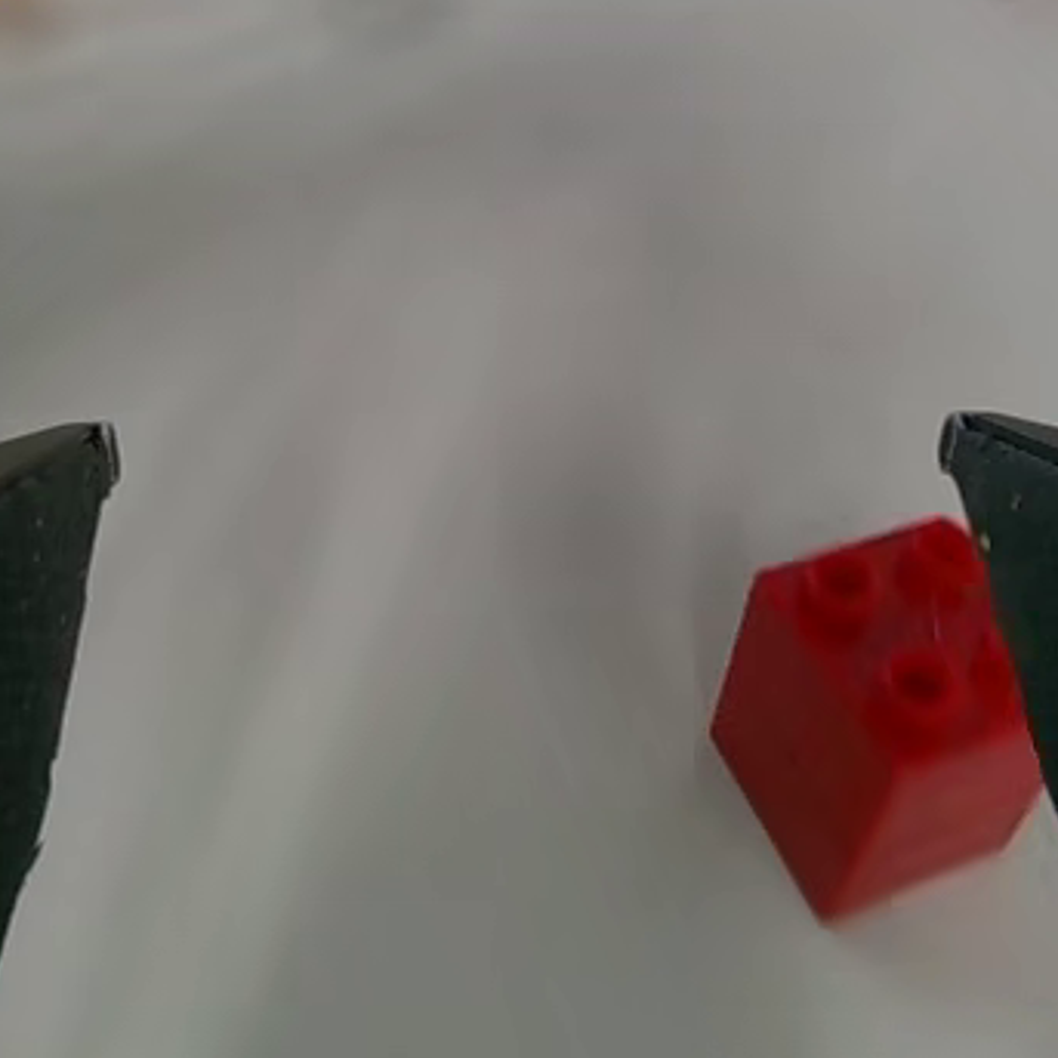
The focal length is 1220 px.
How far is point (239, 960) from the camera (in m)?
0.151
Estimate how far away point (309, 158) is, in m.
0.302
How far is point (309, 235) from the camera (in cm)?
27.5
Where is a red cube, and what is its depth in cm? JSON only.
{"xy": [874, 710], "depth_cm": 13.9}
